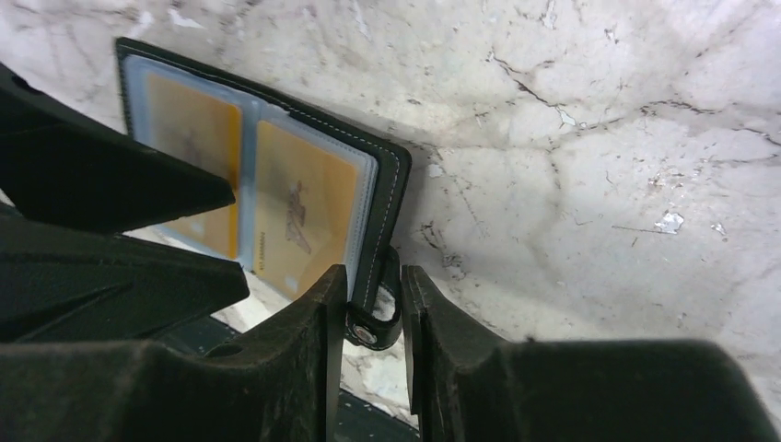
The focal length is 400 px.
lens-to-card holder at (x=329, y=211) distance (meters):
0.171
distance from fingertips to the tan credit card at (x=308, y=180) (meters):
0.051
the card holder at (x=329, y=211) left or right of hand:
left
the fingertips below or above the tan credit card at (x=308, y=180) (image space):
below
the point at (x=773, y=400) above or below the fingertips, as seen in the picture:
below
